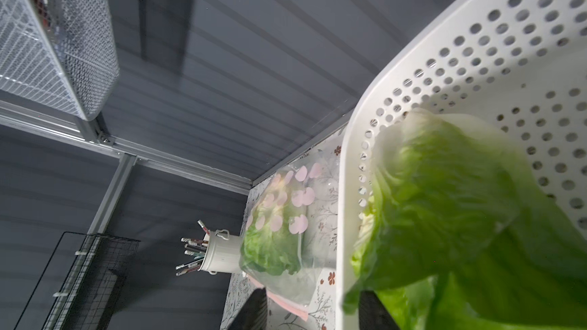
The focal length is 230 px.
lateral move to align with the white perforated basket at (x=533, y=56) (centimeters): right 16.0
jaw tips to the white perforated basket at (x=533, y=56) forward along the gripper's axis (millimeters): 125
